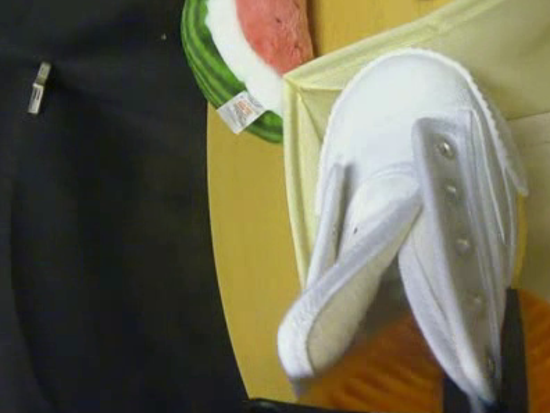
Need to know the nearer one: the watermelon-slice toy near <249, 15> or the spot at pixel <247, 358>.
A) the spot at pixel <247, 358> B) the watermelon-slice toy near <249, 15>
B
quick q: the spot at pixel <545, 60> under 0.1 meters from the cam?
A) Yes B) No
B
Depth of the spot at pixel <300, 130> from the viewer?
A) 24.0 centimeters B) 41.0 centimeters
A
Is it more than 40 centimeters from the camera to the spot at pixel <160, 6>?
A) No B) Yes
B
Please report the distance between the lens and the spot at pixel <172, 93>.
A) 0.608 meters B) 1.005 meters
B
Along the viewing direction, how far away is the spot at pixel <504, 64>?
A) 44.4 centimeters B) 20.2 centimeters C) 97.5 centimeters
B
